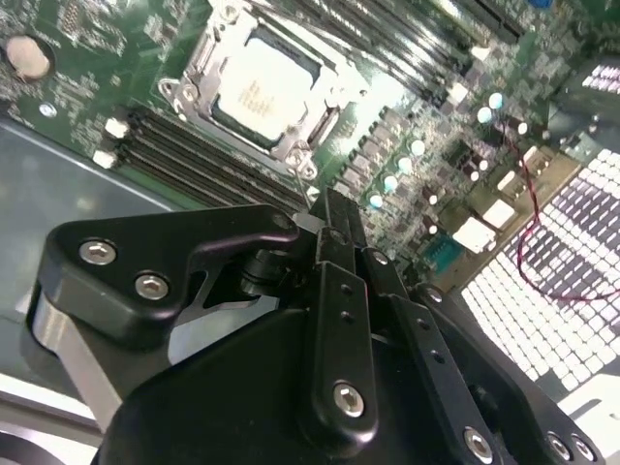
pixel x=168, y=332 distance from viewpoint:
7 cm
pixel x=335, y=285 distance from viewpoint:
9 cm
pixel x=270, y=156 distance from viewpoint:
23 cm
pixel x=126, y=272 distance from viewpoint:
7 cm
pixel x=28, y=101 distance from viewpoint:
22 cm
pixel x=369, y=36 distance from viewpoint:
21 cm
